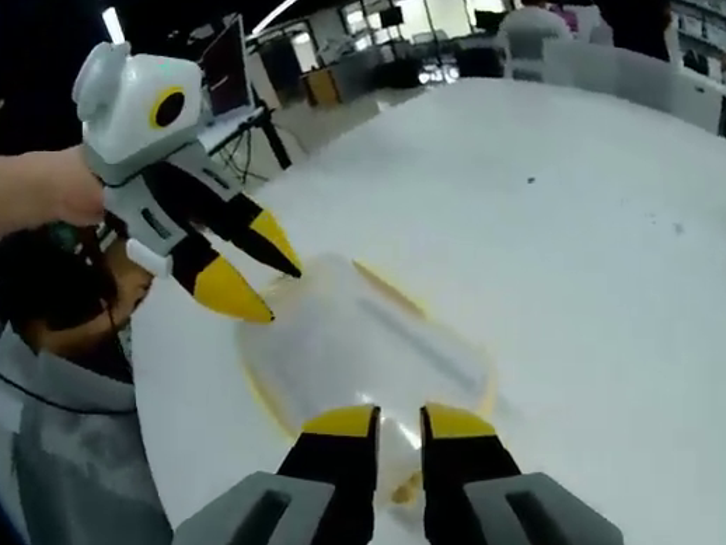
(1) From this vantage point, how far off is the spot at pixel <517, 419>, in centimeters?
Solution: The camera is 16.3 cm from the spot at pixel <517, 419>.
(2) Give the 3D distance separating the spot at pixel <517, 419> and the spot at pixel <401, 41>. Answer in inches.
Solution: My estimate is 215.0 in.
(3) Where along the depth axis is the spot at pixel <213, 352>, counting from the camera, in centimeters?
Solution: Estimated at 30.7 cm.
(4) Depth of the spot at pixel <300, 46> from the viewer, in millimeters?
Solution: Depth: 4170 mm.
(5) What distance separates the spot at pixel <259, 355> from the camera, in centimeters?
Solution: About 28.1 cm from the camera.
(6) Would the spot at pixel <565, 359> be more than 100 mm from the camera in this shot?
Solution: yes
